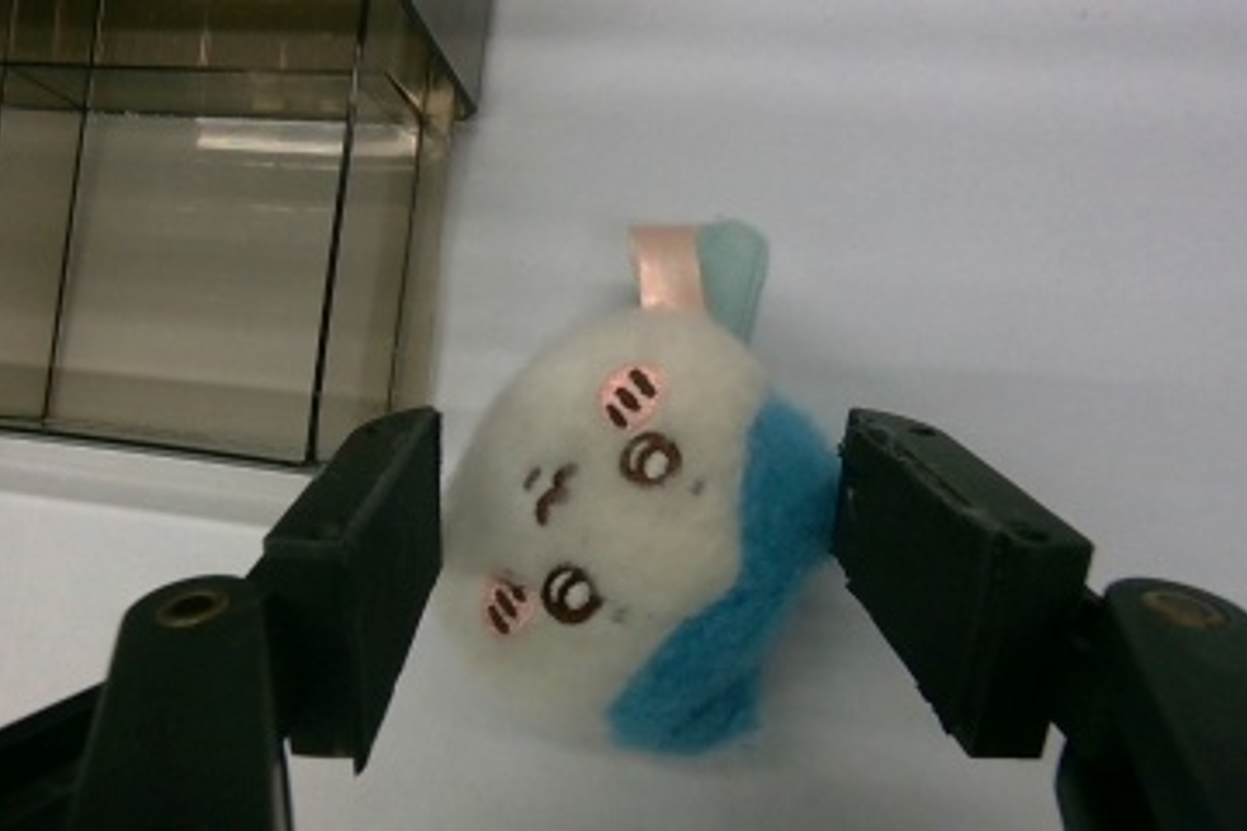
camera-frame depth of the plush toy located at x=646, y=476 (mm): 97
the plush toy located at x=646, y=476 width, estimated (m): 0.043
